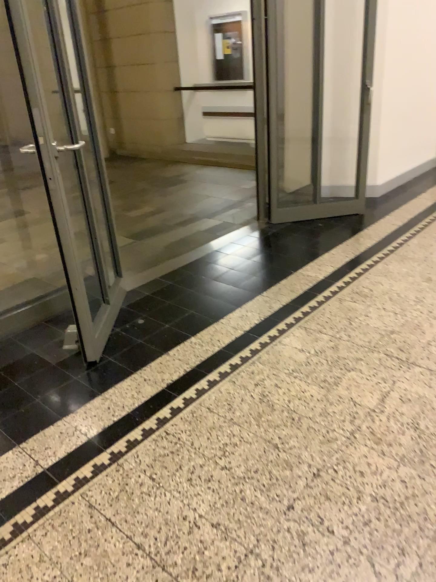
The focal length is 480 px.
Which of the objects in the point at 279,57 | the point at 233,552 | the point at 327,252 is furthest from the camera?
the point at 279,57

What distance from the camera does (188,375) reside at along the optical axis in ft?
7.53

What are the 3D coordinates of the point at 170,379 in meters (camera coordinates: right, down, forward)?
(-0.22, 0.45, 2.28)

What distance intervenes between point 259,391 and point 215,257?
1603 mm

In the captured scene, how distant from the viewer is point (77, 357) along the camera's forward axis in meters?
2.48

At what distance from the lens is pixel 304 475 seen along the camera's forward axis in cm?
170

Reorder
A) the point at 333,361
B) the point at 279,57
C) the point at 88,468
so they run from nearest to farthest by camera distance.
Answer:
the point at 88,468, the point at 333,361, the point at 279,57

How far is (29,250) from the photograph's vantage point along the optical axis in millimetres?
4031

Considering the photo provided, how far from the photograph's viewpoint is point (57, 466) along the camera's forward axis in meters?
1.83

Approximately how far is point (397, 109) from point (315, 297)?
8.33ft

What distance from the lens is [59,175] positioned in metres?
2.04

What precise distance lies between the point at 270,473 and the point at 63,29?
210 cm

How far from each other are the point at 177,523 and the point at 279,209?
319 centimetres

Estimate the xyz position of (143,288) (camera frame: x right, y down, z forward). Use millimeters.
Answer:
(-484, 27, 3170)

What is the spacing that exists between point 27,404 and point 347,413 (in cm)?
140

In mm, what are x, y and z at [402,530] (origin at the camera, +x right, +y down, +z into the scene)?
(570, 755, 1493)

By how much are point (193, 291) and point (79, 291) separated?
93 centimetres

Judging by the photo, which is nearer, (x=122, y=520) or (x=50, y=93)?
(x=122, y=520)

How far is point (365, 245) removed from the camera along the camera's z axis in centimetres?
358

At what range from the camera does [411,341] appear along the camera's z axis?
2406mm

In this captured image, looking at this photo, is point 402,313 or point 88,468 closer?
point 88,468

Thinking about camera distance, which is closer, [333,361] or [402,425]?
[402,425]

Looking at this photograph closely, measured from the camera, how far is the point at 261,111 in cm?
387
